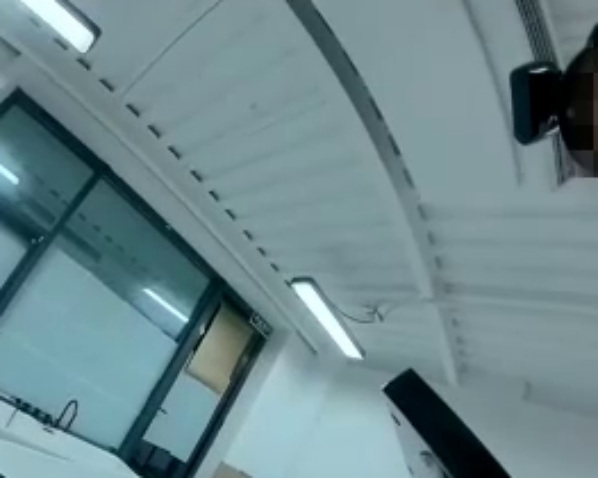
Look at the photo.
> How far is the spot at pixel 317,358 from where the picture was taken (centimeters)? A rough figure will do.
It's about 407 centimeters away.
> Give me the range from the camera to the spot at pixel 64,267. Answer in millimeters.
Around 2295 millimeters.
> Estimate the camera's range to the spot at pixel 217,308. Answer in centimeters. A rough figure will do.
Looks like 344 centimeters.
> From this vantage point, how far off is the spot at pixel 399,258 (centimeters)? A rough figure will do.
I'd estimate 274 centimeters.
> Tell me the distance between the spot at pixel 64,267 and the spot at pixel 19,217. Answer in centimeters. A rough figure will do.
About 53 centimeters.
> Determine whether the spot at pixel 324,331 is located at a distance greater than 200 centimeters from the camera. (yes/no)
Yes.
